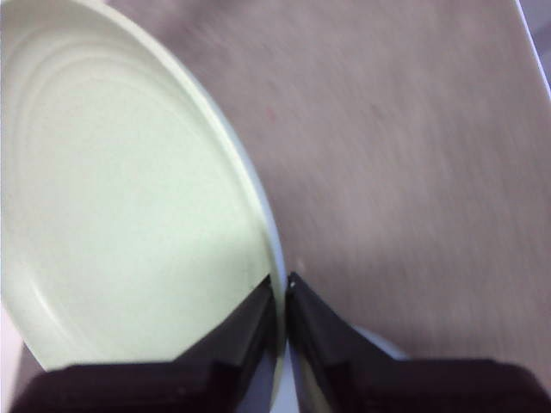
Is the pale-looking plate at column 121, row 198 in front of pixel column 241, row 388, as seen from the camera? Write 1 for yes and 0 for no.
0

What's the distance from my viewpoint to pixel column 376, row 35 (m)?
Around 0.377 m.

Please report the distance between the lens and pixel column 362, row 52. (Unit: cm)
Estimated at 38.3 cm.

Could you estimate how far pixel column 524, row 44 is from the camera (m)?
I'd estimate 0.293 m.

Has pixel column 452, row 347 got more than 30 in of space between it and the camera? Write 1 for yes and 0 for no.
0

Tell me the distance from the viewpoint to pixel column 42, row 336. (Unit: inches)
Roughly 7.9 in from the viewpoint.

